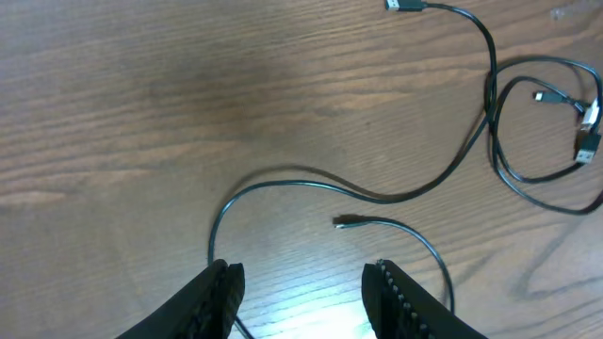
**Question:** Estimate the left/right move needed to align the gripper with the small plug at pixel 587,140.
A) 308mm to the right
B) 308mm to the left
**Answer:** A) 308mm to the right

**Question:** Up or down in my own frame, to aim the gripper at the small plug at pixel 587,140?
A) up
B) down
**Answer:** B) down

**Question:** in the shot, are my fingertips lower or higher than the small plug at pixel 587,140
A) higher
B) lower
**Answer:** B) lower

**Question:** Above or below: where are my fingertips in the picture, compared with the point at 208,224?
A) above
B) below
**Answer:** B) below

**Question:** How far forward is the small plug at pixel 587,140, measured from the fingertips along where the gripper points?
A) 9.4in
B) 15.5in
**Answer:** A) 9.4in

